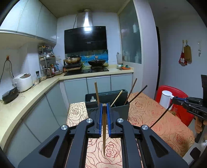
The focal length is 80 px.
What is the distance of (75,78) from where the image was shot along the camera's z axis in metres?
1.13

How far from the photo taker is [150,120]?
370mm

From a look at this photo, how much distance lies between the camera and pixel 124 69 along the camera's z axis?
128.5 centimetres

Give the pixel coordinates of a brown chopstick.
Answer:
(104, 129)

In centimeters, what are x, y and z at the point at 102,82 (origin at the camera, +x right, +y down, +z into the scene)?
(-0.9, -4.7, 122.0)

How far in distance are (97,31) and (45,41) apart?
3.259 feet

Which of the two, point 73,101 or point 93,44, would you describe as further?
point 93,44

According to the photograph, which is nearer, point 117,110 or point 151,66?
point 117,110

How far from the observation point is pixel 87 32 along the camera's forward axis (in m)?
1.28

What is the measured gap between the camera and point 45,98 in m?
0.69

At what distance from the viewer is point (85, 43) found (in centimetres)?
135.7

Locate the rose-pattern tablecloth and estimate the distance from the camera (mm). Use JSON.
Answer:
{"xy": [161, 124], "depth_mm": 318}

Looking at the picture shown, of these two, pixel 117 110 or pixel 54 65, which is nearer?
pixel 117 110

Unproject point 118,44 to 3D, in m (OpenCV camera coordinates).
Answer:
(0.345, -0.917, 1.565)

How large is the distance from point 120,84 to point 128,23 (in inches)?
43.61

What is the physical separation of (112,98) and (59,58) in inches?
62.84

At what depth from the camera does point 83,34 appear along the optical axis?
50.54 inches

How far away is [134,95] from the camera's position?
0.67m

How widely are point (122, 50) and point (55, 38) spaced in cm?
148.3

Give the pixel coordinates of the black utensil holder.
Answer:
[121, 112]

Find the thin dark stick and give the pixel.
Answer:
(161, 116)
